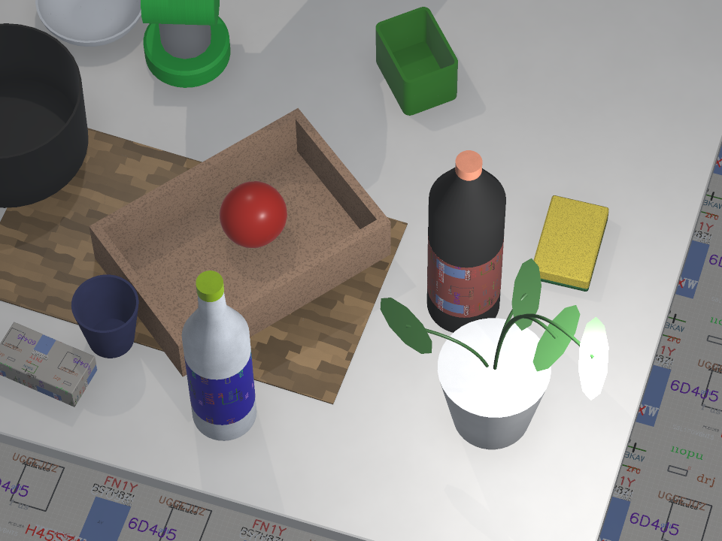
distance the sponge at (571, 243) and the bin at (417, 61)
0.34 meters or so.

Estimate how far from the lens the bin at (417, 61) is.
3.51 meters.

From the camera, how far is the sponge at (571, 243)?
About 3.35 meters.

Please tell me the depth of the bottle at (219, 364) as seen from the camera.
3.08 meters from the camera.

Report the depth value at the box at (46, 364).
About 3.26 meters from the camera.

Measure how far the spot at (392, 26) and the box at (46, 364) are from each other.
I get 0.62 meters.

